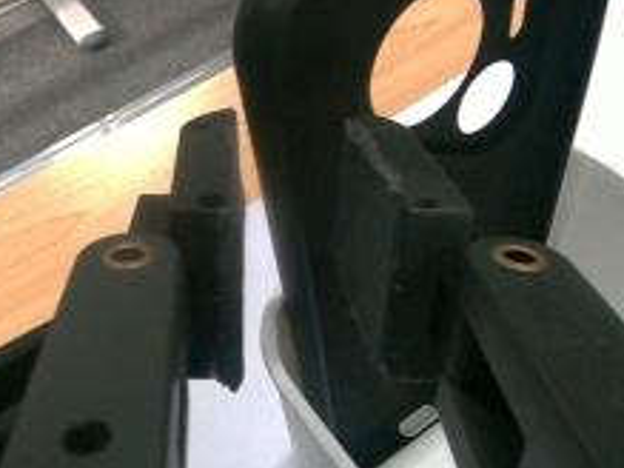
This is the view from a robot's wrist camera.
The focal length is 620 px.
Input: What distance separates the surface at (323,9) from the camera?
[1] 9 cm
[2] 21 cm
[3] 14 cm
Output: 1
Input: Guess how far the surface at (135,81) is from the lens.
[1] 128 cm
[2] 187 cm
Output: 1
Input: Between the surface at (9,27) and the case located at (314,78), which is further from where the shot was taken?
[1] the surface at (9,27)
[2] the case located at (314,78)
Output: 1
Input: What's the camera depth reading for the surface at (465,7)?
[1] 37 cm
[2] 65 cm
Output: 1
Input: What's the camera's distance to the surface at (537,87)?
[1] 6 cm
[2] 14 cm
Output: 2
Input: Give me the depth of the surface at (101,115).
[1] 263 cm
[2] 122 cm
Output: 2
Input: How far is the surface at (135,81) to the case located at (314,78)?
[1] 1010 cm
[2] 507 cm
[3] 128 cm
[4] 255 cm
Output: 3
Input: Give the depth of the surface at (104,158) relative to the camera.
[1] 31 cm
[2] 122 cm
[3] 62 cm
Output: 1
